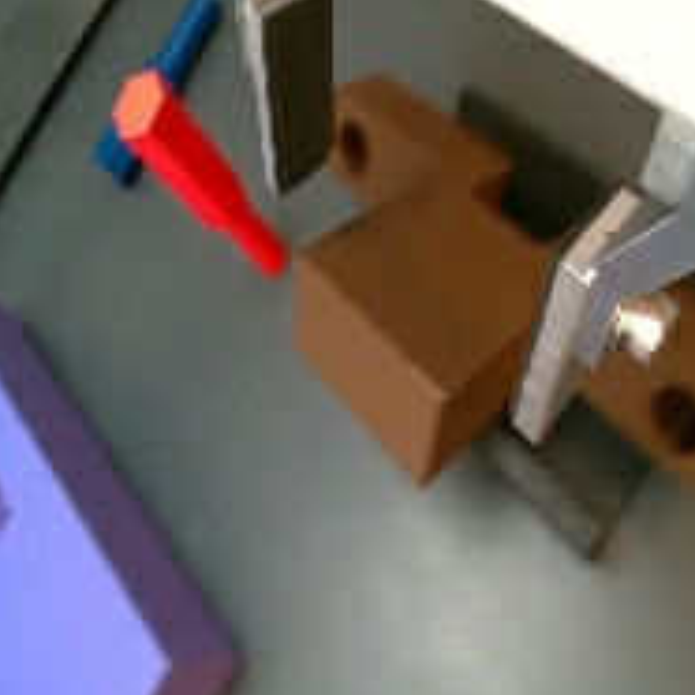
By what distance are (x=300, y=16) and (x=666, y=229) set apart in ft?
0.328

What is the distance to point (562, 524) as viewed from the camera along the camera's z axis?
0.179 meters

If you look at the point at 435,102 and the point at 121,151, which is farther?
the point at 121,151

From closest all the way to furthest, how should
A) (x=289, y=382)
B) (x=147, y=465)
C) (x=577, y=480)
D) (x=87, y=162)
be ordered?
(x=577, y=480), (x=289, y=382), (x=147, y=465), (x=87, y=162)

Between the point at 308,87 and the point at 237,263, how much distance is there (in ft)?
0.522

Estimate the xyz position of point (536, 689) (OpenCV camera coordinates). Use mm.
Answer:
(70, 96, 210)

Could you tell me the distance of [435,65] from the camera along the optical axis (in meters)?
0.296

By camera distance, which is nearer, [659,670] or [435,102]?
[659,670]

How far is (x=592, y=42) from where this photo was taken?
0.238ft

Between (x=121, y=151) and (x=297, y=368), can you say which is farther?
(x=121, y=151)

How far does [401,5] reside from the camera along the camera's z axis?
1.027 feet

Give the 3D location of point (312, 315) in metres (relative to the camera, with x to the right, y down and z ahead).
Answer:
(-0.011, -0.007, 0.186)

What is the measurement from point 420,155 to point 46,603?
203 millimetres

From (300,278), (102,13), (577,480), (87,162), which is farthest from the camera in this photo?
(102,13)

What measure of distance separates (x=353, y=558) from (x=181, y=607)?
75mm

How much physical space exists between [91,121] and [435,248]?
0.289 metres

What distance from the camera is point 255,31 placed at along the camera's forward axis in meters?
0.150

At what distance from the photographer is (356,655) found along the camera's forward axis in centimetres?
23.9

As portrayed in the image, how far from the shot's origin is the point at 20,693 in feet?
0.765

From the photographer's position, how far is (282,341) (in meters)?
0.291

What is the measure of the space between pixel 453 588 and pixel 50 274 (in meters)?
0.285

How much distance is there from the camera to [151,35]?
0.386 metres

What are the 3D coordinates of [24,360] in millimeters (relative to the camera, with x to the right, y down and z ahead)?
(-175, 6, 323)
